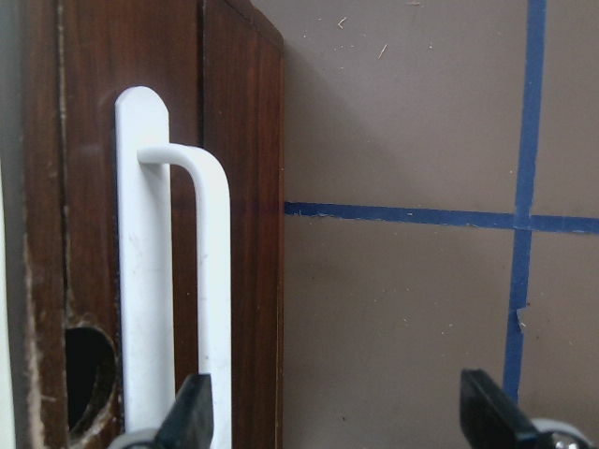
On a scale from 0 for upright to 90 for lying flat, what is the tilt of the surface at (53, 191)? 3 degrees
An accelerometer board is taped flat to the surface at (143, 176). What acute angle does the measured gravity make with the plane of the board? 6 degrees
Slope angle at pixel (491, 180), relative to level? 0 degrees
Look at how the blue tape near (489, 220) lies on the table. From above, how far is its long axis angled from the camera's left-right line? 2 degrees
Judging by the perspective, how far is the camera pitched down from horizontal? 70 degrees
